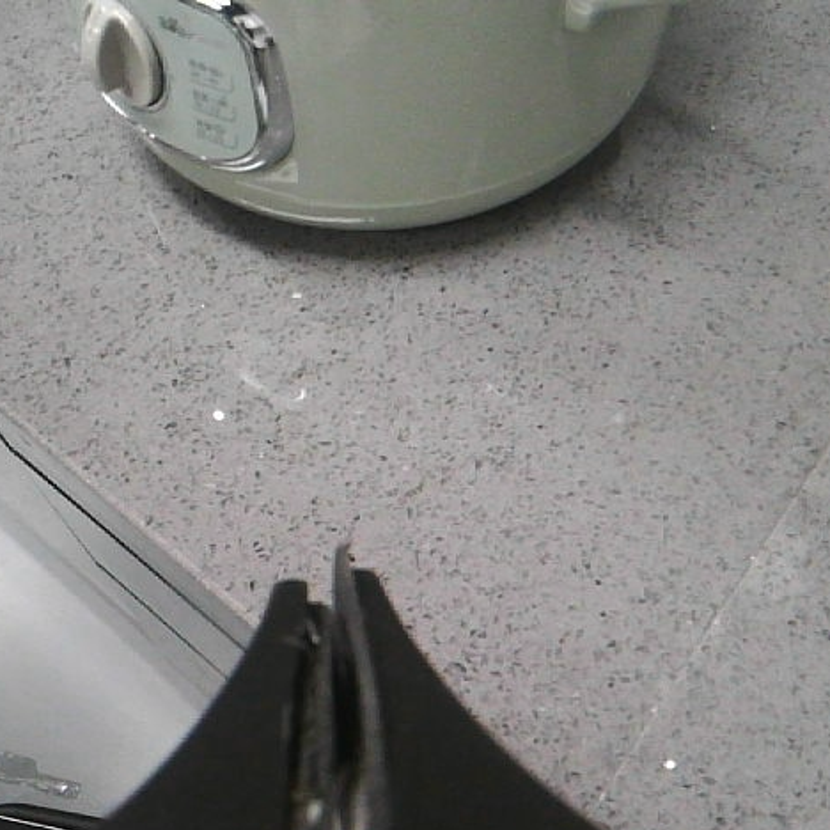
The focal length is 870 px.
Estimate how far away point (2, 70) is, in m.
0.439
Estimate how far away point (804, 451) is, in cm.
30.8
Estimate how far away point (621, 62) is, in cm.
32.1
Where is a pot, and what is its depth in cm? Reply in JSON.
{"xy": [426, 109], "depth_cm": 29.5}
